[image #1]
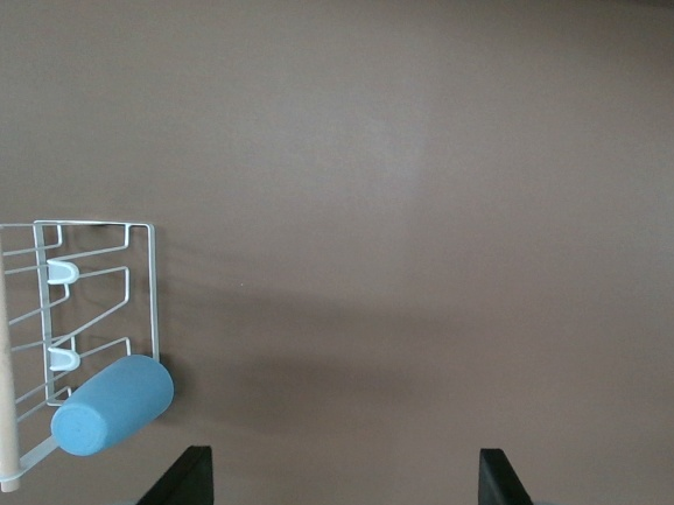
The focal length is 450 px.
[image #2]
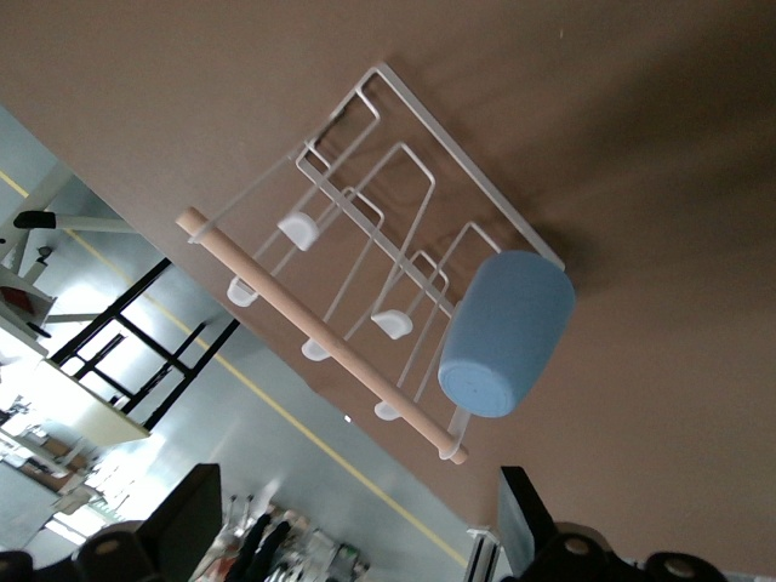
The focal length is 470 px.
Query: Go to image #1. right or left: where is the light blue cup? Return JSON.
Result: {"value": "left"}
